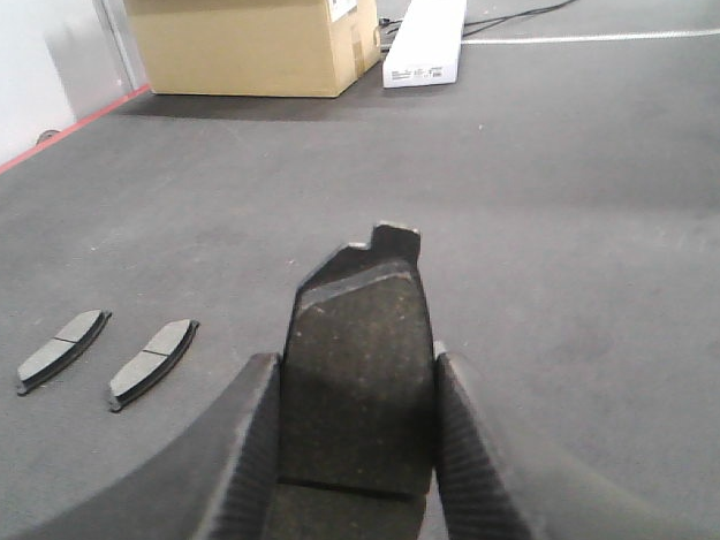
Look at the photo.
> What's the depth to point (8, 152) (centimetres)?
108.3 centimetres.
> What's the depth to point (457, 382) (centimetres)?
10.6 centimetres.
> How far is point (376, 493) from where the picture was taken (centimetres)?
11.3 centimetres.
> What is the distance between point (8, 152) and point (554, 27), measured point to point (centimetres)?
118.9 centimetres.
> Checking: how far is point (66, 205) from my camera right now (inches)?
34.3 inches.
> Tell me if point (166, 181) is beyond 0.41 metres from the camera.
Yes.
